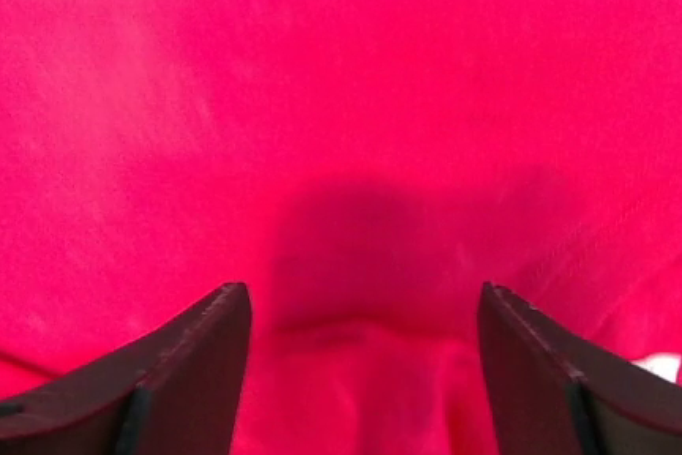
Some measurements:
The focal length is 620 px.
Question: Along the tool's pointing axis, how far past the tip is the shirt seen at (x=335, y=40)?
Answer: 0.055m

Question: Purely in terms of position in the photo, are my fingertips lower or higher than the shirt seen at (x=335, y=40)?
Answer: lower

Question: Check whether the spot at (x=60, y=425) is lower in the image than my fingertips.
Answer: yes

